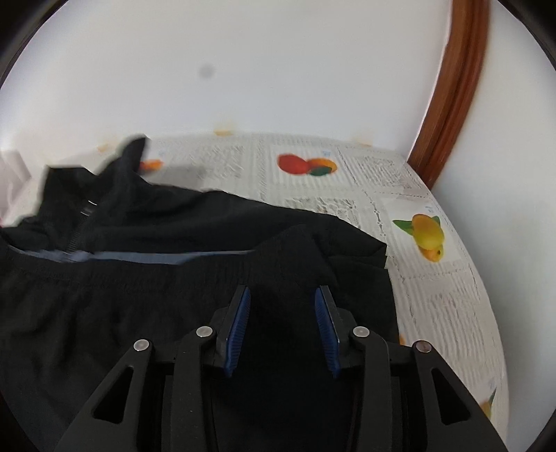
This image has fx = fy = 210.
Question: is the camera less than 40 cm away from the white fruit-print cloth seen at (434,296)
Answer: Yes.

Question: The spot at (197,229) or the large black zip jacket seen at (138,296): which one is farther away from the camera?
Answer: spot at (197,229)

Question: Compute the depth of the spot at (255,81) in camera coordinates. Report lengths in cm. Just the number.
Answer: 26.5

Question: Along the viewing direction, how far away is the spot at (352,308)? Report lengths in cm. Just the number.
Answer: 15.0

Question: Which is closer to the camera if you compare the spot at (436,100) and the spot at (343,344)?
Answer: spot at (343,344)

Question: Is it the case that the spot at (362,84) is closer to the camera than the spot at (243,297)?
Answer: No.

